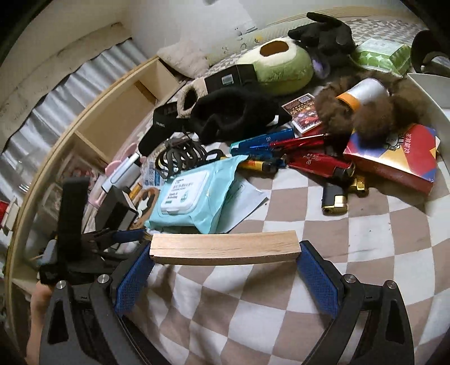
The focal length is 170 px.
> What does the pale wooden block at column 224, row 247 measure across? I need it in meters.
approximately 0.02 m
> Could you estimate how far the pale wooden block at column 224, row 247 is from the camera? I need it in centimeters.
approximately 10 cm
